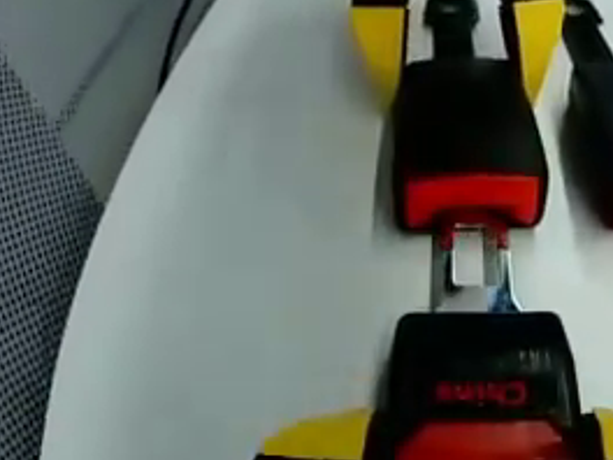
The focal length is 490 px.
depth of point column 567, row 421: 96 millimetres
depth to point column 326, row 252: 179 millimetres
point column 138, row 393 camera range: 166 millimetres
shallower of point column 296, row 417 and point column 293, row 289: point column 296, row 417
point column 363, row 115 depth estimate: 213 millimetres
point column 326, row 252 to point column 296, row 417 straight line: 60 millimetres
